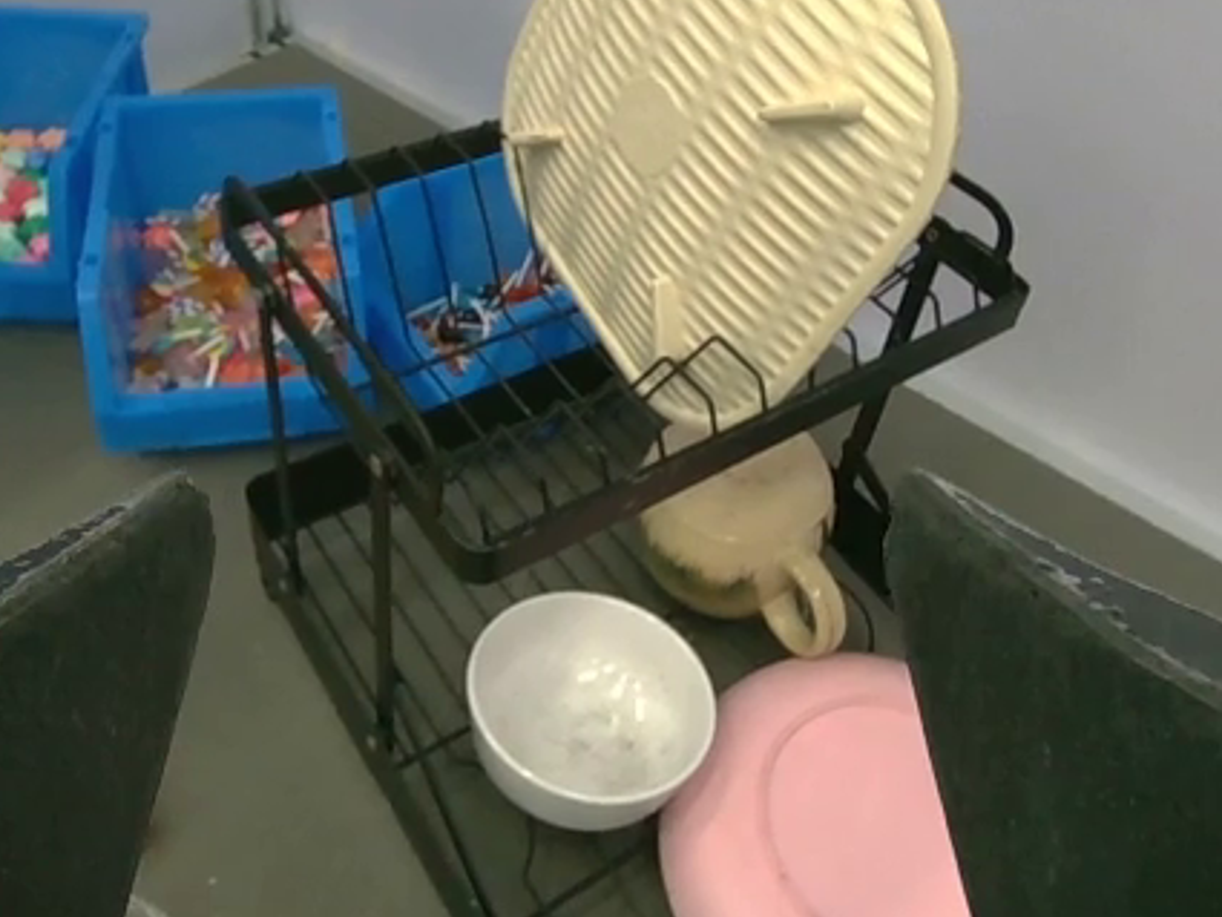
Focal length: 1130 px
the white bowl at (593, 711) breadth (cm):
10.9
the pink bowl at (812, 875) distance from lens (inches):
18.2
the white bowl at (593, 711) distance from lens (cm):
53.6
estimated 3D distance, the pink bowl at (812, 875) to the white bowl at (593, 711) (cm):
12.4
